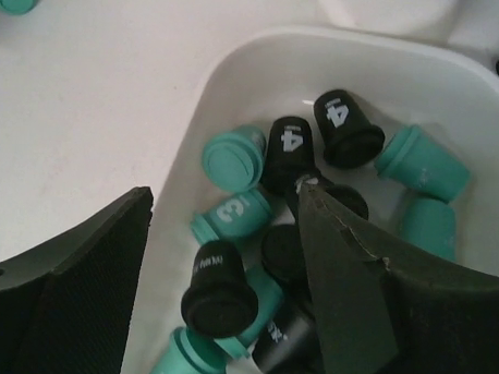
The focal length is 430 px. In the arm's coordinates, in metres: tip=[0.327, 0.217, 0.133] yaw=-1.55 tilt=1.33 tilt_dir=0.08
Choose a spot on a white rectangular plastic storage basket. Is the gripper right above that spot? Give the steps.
White rectangular plastic storage basket: pixel (363, 40)
Spot straight below the gripper: (254, 254)
Gap right in the picture ≈ 0.068 m
Gap up in the picture ≈ 0.100 m
Picture right, in the arm's axes = (cos(yaw), sin(yaw)) = (cos(-1.55), sin(-1.55)) = (0.021, -1.000)
Picture up, in the arm's axes = (-sin(yaw), cos(yaw)) = (1.000, 0.021)
Move = gap right × picture right + gap up × picture up = 0.068 × (0.021, -1.000) + 0.100 × (1.000, 0.021) = (0.101, -0.066) m
Goal = tip + move = (0.327, 0.217) + (0.101, -0.066) = (0.428, 0.151) m
Distance to move = √(0.101² + (-0.066)²) = 0.121 m
Lined up (within 0.02 m)? 0.121 ≥ 0.02, so no
